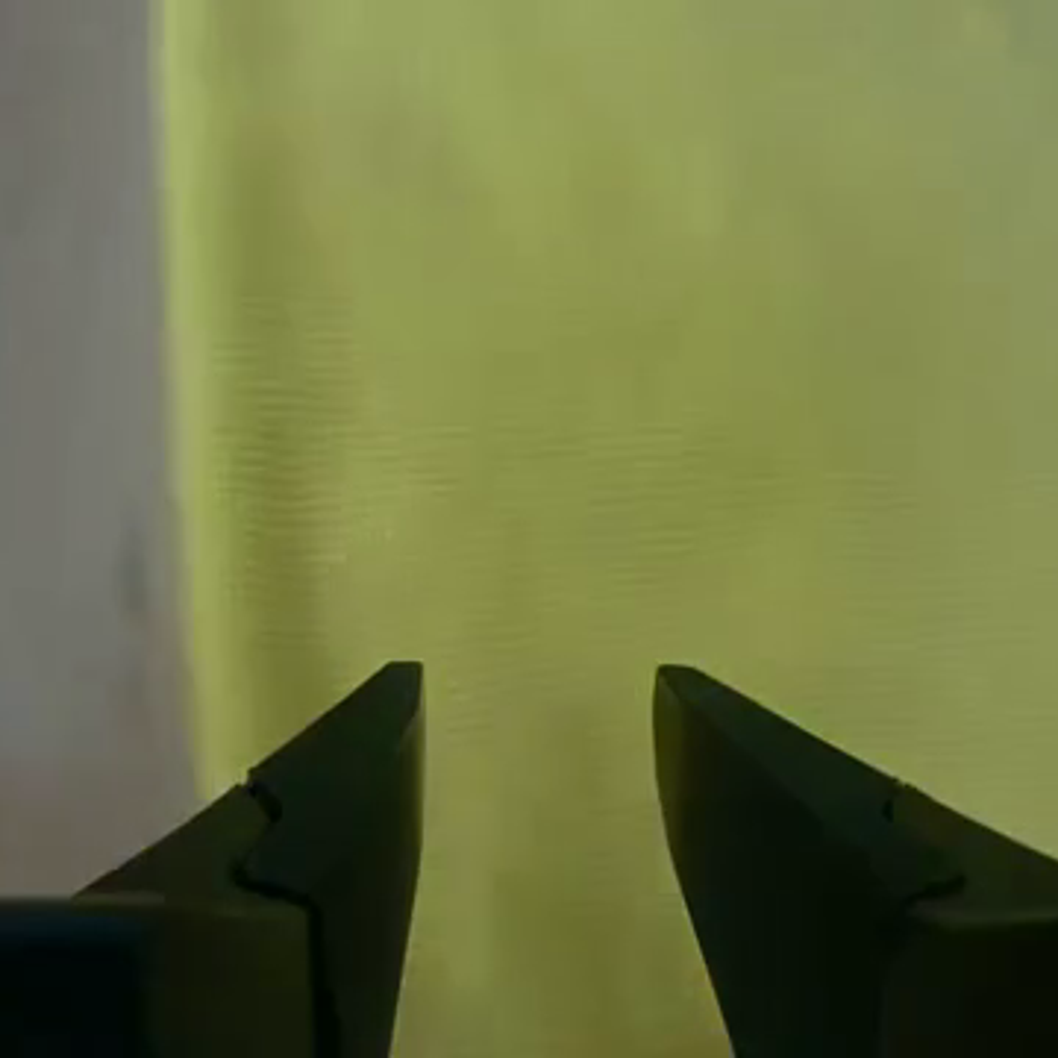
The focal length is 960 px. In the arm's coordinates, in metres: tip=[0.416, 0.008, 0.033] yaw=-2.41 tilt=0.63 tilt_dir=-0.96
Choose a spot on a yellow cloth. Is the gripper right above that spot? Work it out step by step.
Yellow cloth: at (783, 339)
Spot straight below the gripper: (510, 723)
Offset right in the image ≈ 0.044 m
Offset up in the image ≈ 0.060 m
Image right, in the arm's axes = (cos(yaw), sin(yaw)) = (cos(-2.41), sin(-2.41)) = (-0.744, -0.668)
Image up, in the arm's axes = (-sin(yaw), cos(yaw)) = (0.668, -0.744)
Move = offset right · image right + offset up · image up = 0.044 · (-0.744, -0.668) + 0.060 · (0.668, -0.744) = (0.007, -0.074) m
New position = tip + move = (0.416, 0.008) + (0.007, -0.074) = (0.423, -0.066) m
Distance to move = √(0.007² + (-0.074)²) = 0.074 m
Lined up (within 0.02 m)? 0.074 ≥ 0.02, so no
